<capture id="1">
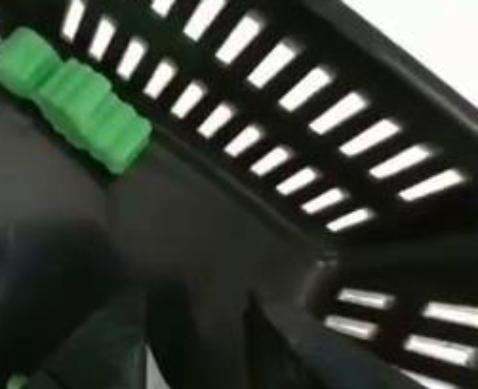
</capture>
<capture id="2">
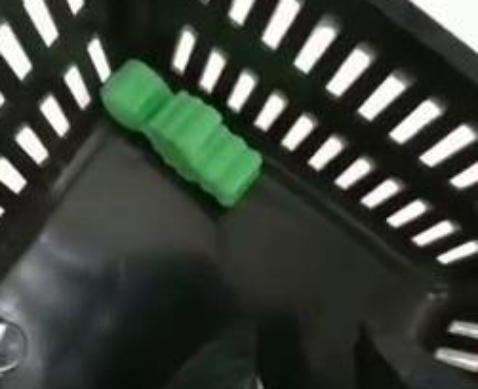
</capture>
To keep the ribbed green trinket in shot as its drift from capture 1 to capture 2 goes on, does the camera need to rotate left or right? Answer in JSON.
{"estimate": "right"}
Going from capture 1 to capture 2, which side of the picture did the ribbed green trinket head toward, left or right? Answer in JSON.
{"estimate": "right"}
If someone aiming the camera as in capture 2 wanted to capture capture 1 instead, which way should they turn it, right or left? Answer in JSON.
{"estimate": "right"}
